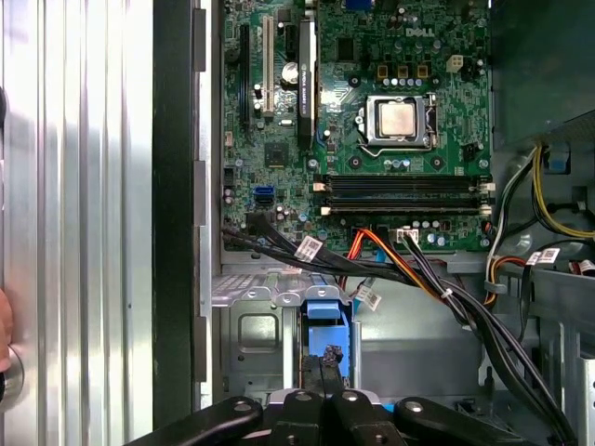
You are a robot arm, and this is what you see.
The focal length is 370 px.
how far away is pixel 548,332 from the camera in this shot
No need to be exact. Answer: 32cm.
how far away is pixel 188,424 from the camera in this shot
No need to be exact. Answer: 10cm.
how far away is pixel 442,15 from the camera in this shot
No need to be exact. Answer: 34cm.
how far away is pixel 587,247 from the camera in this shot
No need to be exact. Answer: 31cm.
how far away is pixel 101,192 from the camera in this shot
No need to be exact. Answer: 35cm.
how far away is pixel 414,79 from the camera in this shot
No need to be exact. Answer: 33cm.
